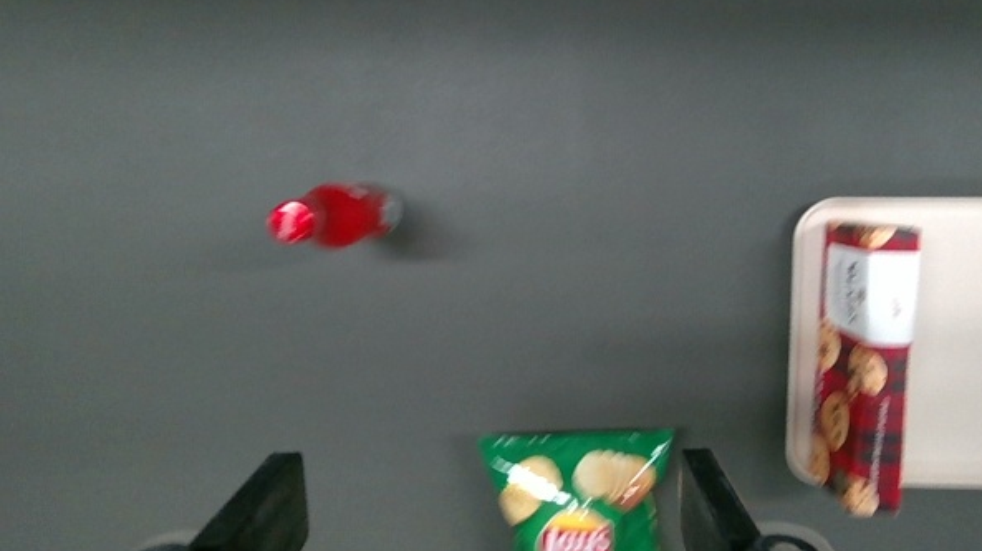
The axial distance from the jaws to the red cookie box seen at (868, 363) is 31.6 centimeters.
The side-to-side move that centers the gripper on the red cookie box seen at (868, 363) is 27.1 centimeters to the right.
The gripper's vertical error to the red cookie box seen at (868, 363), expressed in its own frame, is 9.1 centimeters down.
